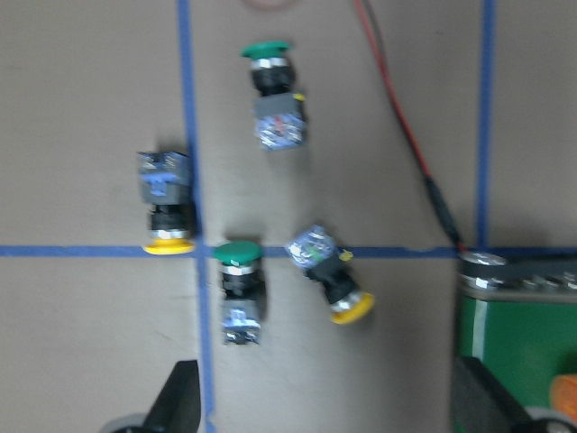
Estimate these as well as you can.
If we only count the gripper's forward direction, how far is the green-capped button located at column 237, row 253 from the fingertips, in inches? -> Roughly 6.7 in.
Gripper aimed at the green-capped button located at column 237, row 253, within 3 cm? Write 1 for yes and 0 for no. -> 0
